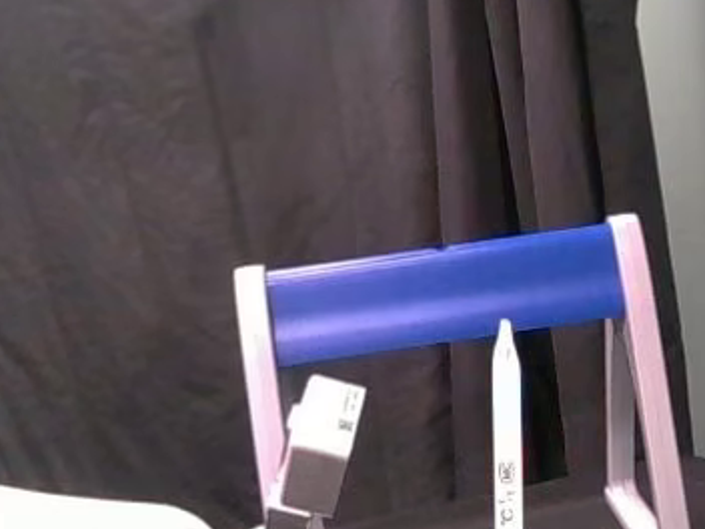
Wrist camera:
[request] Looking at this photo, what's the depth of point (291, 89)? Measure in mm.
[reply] It's roughly 1245 millimeters from the lens.
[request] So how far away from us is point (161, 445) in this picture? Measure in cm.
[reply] Point (161, 445) sits about 139.1 centimeters away.
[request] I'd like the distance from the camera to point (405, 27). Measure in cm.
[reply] Point (405, 27) sits about 114.1 centimeters away.
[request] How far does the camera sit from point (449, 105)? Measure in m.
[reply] About 1.058 meters from the camera.
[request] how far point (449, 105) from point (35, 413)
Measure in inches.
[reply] Around 36.2 inches.
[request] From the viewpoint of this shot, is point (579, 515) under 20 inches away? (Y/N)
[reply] N.
